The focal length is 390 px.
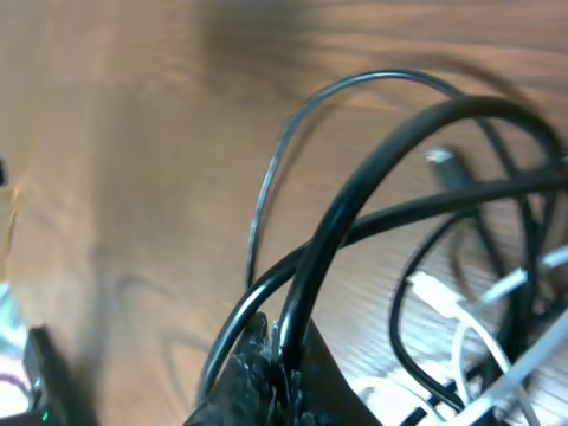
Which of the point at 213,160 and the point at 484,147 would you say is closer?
the point at 484,147

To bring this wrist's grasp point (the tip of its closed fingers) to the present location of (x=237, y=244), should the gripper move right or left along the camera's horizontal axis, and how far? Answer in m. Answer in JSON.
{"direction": "left", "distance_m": 0.030}

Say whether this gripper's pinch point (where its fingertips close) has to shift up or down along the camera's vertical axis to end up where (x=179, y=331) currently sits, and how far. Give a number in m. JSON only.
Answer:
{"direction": "down", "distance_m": 0.064}

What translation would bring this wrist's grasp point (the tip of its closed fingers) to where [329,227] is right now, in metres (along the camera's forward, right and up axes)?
(-0.017, 0.013, 0.031)

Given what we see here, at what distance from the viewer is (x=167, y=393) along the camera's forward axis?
0.319m

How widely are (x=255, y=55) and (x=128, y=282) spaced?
26.1 cm

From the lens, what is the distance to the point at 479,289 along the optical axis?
162mm

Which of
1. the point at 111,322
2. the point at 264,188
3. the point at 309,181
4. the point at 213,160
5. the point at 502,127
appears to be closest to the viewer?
the point at 502,127

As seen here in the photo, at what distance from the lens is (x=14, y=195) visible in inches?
32.92

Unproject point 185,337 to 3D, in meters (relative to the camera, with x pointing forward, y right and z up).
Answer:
(0.310, -0.080, -0.101)

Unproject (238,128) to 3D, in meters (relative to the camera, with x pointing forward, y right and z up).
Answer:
(0.289, -0.035, 0.064)

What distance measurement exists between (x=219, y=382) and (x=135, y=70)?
1.495ft

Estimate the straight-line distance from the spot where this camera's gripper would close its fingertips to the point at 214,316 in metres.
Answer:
0.200

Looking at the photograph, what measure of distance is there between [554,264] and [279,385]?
126mm

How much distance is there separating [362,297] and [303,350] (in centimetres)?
12.9

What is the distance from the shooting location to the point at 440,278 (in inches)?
6.84

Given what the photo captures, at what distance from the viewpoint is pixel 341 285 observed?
21.0 cm

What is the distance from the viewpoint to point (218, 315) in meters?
0.283

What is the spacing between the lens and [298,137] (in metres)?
0.244

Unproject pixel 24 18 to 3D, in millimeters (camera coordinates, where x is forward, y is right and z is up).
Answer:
(741, -519, 389)

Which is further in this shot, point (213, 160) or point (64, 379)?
point (64, 379)

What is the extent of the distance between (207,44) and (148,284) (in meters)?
0.228

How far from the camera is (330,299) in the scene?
0.214 meters

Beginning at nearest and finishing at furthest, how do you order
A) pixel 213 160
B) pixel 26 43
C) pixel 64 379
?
pixel 213 160, pixel 64 379, pixel 26 43

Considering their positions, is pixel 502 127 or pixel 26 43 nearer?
pixel 502 127

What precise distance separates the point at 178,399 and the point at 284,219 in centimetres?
18.2

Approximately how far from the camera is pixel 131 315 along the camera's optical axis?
1.248 ft
